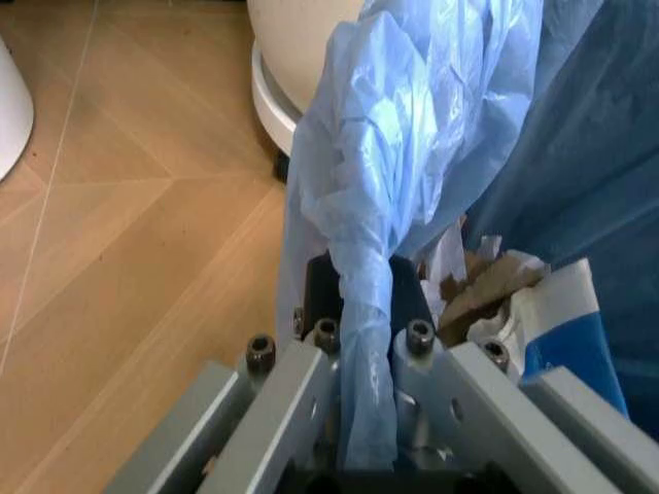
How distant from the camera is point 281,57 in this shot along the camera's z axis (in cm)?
46.6

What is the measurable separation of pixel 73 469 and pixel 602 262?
0.547m

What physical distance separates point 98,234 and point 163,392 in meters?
0.235

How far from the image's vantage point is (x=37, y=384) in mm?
435

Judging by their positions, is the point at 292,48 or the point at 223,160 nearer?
the point at 292,48

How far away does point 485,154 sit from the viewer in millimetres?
148

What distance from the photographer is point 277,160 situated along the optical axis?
1.966 ft

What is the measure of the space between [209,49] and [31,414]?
0.606m

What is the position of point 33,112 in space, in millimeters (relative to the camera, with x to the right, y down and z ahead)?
(-539, -184, 609)

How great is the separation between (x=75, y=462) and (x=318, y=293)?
1.525 ft

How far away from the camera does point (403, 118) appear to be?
0.097m

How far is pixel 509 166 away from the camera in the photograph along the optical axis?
0.195 meters

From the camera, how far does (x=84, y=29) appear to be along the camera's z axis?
2.414ft

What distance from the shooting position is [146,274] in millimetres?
516

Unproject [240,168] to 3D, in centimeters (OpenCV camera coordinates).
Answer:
(-16.2, -11.0, 62.5)

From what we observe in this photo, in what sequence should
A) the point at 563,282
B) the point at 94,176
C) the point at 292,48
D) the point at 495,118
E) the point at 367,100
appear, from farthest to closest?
the point at 94,176 → the point at 292,48 → the point at 563,282 → the point at 495,118 → the point at 367,100

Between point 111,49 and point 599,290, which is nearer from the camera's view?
point 599,290

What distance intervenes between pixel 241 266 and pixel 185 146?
0.227 m

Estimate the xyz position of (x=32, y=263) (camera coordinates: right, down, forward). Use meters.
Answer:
(-0.446, 0.020, 0.502)

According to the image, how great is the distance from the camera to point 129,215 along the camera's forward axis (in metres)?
0.555

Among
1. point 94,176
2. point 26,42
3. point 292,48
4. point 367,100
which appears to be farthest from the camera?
point 26,42

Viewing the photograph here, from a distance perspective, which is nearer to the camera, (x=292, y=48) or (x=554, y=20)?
(x=554, y=20)

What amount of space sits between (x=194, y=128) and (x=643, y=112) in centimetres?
65.4
